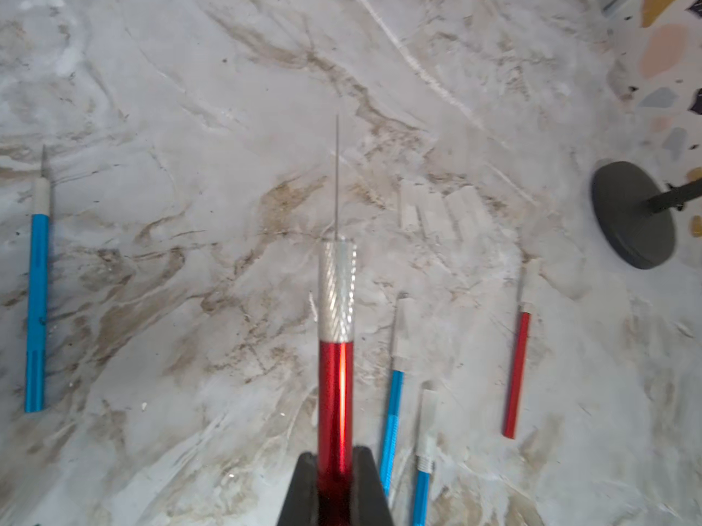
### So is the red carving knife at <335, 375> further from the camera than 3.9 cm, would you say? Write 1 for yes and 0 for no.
1

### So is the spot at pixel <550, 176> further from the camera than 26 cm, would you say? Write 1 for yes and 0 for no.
1

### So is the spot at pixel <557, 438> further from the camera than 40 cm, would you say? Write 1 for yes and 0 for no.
0

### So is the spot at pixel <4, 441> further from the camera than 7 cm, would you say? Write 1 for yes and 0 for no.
1

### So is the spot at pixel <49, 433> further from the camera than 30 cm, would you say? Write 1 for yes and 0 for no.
0

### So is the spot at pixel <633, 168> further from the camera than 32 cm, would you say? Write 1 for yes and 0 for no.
1

